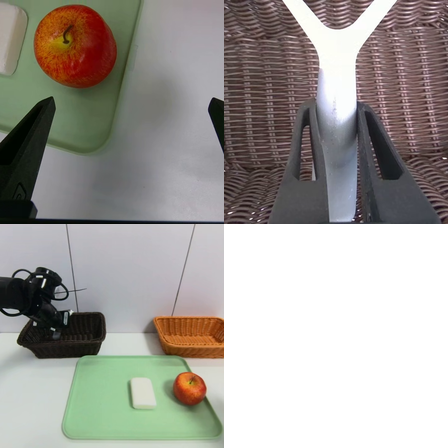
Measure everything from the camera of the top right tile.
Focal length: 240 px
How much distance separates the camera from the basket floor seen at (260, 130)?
Depth: 21.9 cm.
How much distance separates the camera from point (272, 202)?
Depth: 17.3 cm.
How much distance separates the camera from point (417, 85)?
Depth: 23.5 cm.
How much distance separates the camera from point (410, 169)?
Depth: 21.4 cm.
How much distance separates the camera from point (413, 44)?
Depth: 23.8 cm.
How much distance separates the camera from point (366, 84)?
Depth: 23.1 cm.
